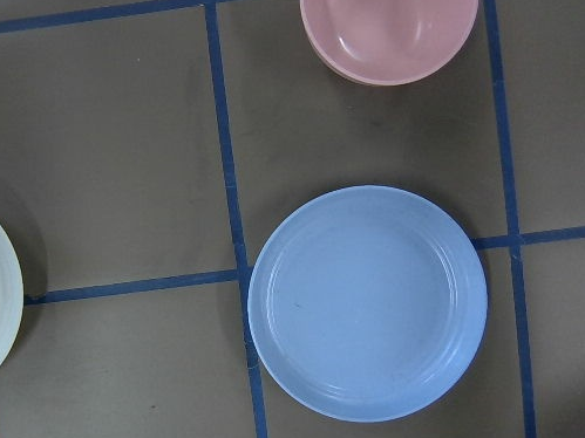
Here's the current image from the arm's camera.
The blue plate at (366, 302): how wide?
Approximately 202 mm.

